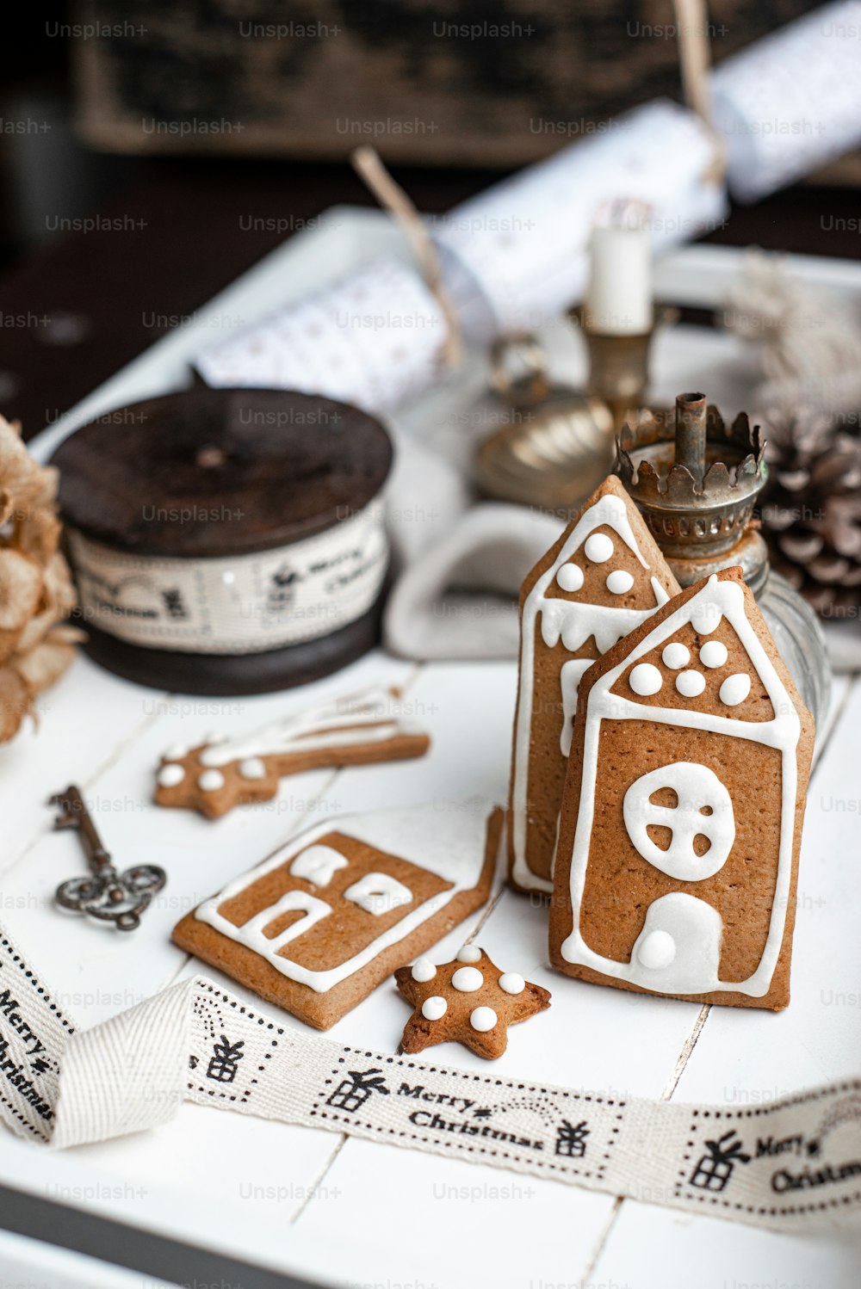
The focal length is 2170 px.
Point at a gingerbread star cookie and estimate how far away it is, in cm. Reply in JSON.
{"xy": [287, 753], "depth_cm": 61.5}
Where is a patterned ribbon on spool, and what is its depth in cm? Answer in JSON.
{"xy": [236, 589], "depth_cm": 62.8}
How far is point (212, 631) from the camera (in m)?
0.639
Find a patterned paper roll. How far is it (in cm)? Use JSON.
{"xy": [480, 268], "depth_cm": 78.5}
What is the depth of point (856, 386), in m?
0.732
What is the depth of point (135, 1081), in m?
0.504
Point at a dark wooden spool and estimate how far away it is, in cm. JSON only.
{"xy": [213, 484], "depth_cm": 64.3}
